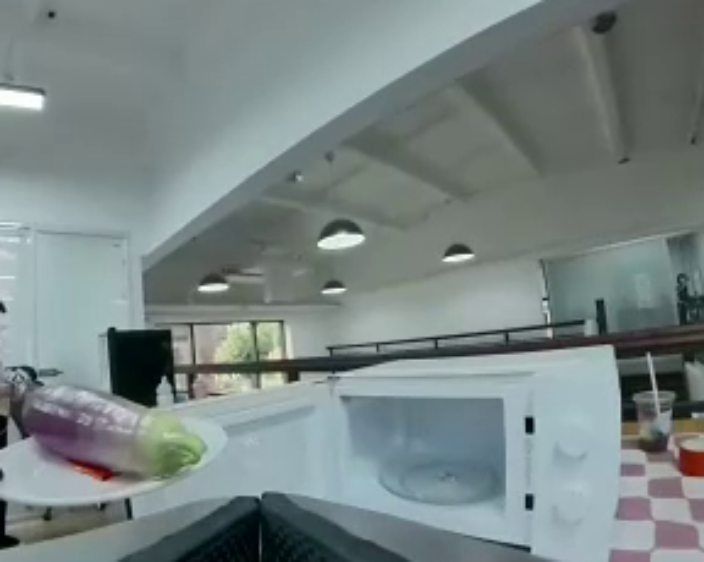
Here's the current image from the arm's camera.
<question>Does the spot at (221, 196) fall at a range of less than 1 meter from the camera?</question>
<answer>No</answer>
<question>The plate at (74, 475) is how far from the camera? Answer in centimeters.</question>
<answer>The depth is 13.7 centimeters.</answer>
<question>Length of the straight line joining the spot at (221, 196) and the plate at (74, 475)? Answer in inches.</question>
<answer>~100.7 inches</answer>
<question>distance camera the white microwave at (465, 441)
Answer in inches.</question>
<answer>It's 24.8 inches away.</answer>
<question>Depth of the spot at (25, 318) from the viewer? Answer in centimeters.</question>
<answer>Around 245.6 centimeters.</answer>
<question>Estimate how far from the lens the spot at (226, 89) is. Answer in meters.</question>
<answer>The camera is 2.513 meters from the spot at (226, 89).</answer>
